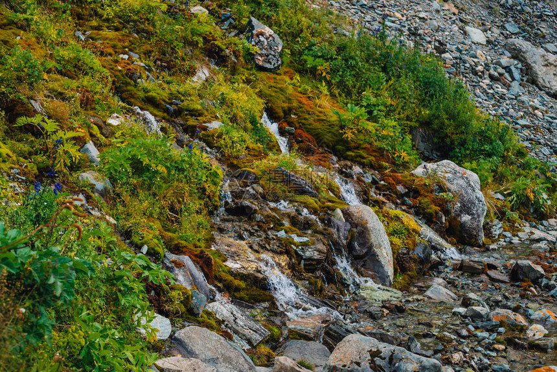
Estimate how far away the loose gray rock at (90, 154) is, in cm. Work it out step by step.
Opposite edges: (81, 147), (99, 165)
True span ≈ 33.3 cm
Apparent span = √((99 - 81)² + (165 - 147)²) = 25 px
Focal length ≈ 440 px
Depth = focal length · true span / apparent span = 440 · 33.3 / 25 = 586.1 cm
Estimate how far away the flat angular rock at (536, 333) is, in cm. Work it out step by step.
Opposite edges: (525, 332), (548, 332)
True span ≈ 29.9 cm
Apparent span = 548 - 525 = 23 px
Depth = focal length · true span / apparent span = 440 · 29.9 / 23 = 572.0 cm
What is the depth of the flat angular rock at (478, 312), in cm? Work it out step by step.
Opposite edges: (465, 311), (488, 313)
True span ≈ 33.3 cm
Apparent span = √((488 - 465)² + (313 - 311)²) = 23 px
Depth = focal length · true span / apparent span = 440 · 33.3 / 23 = 637.0 cm
